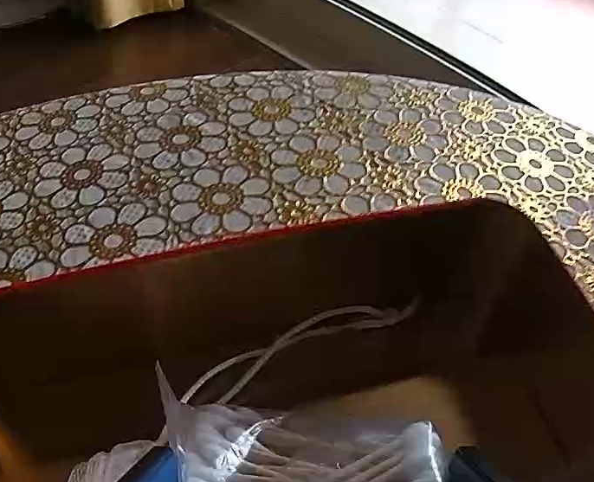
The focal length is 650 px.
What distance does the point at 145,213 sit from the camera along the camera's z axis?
10.62 inches

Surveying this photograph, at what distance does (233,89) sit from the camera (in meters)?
0.331

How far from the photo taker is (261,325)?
207 mm

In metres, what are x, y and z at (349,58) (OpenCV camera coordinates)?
(0.096, -0.344, 1.186)

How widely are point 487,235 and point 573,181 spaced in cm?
13.1

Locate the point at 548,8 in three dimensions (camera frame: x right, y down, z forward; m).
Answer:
(0.694, -0.667, 1.646)

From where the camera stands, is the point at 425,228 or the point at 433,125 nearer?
the point at 425,228

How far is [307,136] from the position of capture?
309mm

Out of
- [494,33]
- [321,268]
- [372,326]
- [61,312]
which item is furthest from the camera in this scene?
[494,33]

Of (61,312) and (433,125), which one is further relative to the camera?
(433,125)

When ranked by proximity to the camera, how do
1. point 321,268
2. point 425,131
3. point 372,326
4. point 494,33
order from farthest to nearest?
point 494,33 → point 425,131 → point 372,326 → point 321,268

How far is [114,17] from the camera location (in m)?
1.248

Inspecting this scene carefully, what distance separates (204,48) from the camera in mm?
1252

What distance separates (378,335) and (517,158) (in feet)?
0.455

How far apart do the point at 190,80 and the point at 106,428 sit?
19.9 cm

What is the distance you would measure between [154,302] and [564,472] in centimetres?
13.7

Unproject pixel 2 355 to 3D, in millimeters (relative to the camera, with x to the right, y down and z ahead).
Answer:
(-87, 32, 175)

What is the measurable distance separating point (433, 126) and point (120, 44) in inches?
42.62

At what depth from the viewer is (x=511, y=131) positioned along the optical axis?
0.324 metres

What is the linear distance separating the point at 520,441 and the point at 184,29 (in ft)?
4.097

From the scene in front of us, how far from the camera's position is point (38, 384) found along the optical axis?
190 mm

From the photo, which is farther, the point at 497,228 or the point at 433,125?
the point at 433,125

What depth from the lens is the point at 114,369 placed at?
0.199 metres
